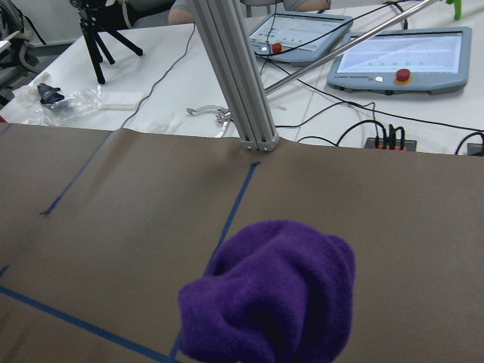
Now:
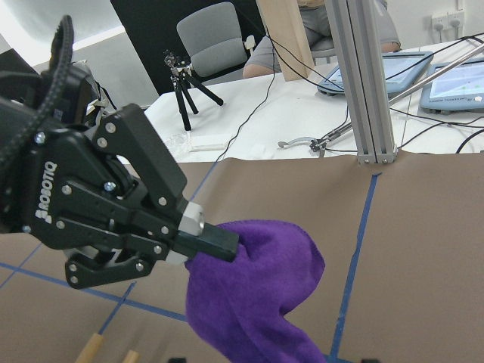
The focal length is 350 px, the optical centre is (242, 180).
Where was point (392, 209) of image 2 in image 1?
[259, 204]
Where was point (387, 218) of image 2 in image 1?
[252, 214]
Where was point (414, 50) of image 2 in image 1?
[337, 12]
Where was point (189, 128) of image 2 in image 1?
[103, 82]
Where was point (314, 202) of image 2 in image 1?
[192, 189]
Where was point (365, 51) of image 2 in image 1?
[228, 40]
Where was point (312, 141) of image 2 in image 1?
[219, 111]
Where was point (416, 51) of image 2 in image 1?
[339, 14]
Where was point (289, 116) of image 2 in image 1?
[204, 78]
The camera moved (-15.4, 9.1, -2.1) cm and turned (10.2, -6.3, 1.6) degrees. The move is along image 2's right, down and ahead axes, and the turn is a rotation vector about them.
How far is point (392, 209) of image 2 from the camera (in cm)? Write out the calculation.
Match in image 1: (259, 204)
Lens distortion: small
With the camera's turn undone = (259, 204) rotated by (-10.2, 6.3, -1.6) degrees = (301, 268)
Disparity in x = 301 − 392 = -91 px
Pixels from centre = 301 − 242 = 59 px
Depth = (focal length × move right − pixels from centre × move ahead) ÷ disparity = (350 × (-15.4) − 59 × (-2.1)) ÷ (-91) = (-5390 − (-123.9)) ÷ (-91) = -5266.1 ÷ (-91) = 57.9 cm
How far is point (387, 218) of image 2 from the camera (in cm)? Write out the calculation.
Match in image 1: (252, 214)
Lens distortion: small
With the camera's turn undone = (252, 214) rotated by (-10.2, 6.3, -1.6) degrees = (294, 279)
Disparity in x = 294 − 387 = -93 px
Pixels from centre = 294 − 242 = 52 px
Depth = (focal length × move right − pixels from centre × move ahead) ÷ disparity = (350 × (-15.4) − 52 × (-2.1)) ÷ (-93) = (-5390 − (-109.2)) ÷ (-93) = -5280.8 ÷ (-93) = 56.8 cm
